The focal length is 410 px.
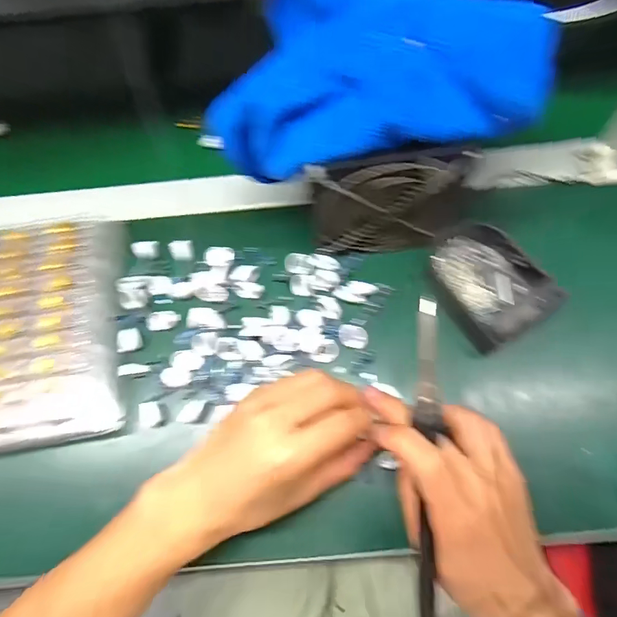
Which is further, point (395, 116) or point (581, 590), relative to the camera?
point (581, 590)

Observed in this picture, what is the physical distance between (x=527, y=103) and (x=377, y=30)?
10.5 centimetres

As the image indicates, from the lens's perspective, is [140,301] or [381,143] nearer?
[381,143]

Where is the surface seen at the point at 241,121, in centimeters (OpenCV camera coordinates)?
(-4.6, -13.0, 28.3)

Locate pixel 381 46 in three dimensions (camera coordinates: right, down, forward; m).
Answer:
(0.042, -0.151, 0.229)

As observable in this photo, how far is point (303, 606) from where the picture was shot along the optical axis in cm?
42.9

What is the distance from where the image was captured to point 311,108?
25.7 centimetres

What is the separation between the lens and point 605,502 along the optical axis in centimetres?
40.2

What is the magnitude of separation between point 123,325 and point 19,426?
10.1 centimetres

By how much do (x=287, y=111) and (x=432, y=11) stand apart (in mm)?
101

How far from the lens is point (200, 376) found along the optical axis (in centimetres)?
34.5

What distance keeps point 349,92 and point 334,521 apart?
0.294 meters

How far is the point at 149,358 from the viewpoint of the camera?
36.1 centimetres

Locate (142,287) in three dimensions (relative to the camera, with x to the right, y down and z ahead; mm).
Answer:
(-148, -20, 377)

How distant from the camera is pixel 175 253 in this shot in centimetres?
38.2

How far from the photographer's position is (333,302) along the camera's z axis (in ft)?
1.147

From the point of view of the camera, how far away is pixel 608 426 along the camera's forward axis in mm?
410

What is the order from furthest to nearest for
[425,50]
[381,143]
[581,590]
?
1. [581,590]
2. [381,143]
3. [425,50]

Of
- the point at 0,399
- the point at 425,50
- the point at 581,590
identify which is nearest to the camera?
the point at 425,50

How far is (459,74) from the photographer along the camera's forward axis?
232 mm

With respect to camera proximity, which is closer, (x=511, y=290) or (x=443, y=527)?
(x=443, y=527)

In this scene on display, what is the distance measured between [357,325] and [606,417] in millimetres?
287

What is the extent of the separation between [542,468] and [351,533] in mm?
266
